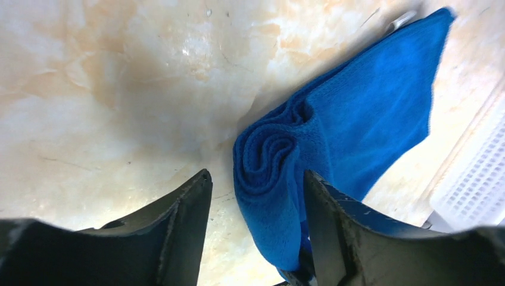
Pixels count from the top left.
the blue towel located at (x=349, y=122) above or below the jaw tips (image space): above
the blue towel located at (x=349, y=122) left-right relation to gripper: right
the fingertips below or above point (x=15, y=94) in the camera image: below
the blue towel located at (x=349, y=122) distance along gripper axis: 2.3 in
